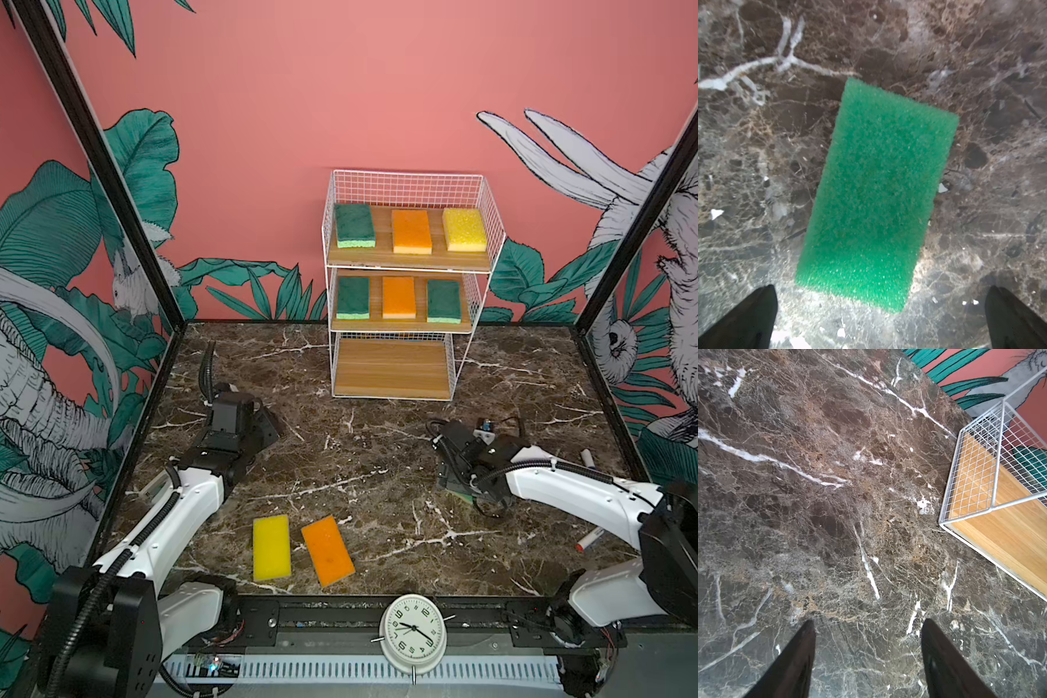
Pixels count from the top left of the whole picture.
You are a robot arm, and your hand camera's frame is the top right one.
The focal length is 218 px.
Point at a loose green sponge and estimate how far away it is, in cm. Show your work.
Pixel: (877, 193)
Opposite edges: (820, 180), (931, 212)
Span in the image = sqrt((931 - 820)^2 + (212 - 180)^2) = 116 px
Actual span ≈ 6.2 cm
Distance from the camera = focal length * actual span / span in the image = 218 * 6.2 / 116 = 11.7 cm
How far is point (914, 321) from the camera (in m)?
0.153
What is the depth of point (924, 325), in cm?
15.3
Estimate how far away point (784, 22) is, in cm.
13.9
